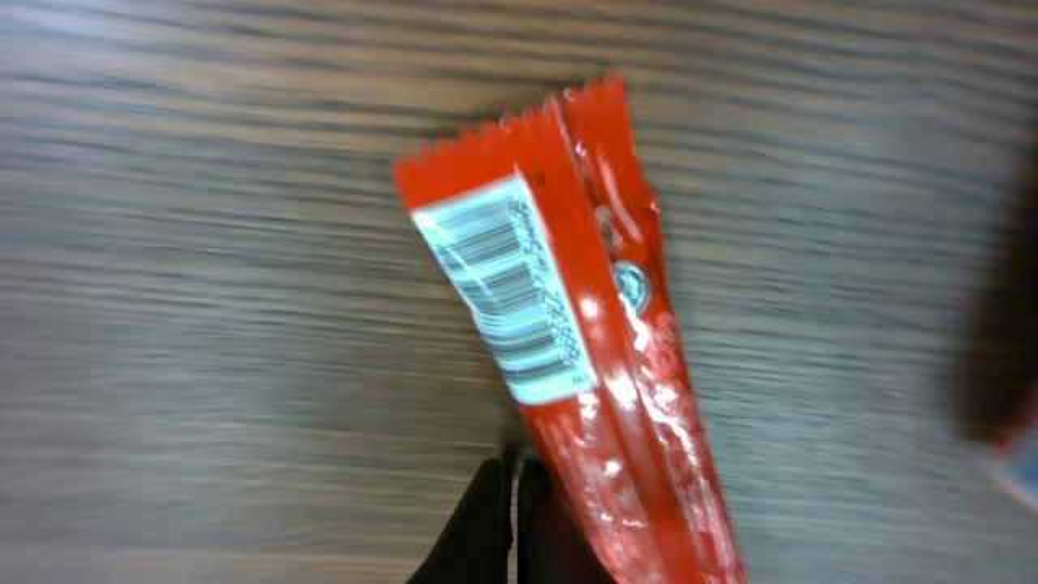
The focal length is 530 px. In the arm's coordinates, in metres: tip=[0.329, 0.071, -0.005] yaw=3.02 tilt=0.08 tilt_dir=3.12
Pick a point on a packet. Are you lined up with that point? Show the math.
Packet: at (527, 195)
Where the gripper would land: (510, 460)
Offset right in the image ≈ 0.002 m
Offset up in the image ≈ 0.053 m
Image right, in the arm's axes = (cos(yaw), sin(yaw)) = (cos(3.02), sin(3.02)) = (-0.993, 0.121)
Image up, in the arm's axes = (-sin(yaw), cos(yaw)) = (-0.121, -0.993)
Move = offset right × image right + offset up × image up = 0.002 × (-0.993, 0.121) + 0.053 × (-0.121, -0.993) = (-0.008, -0.052) m
Goal = tip + move = (0.329, 0.071) + (-0.008, -0.052) = (0.321, 0.019) m
Distance to move = √((-0.008)² + (-0.052)²) = 0.053 m
Lined up (within 0.02 m)? 0.053 ≥ 0.02, so no
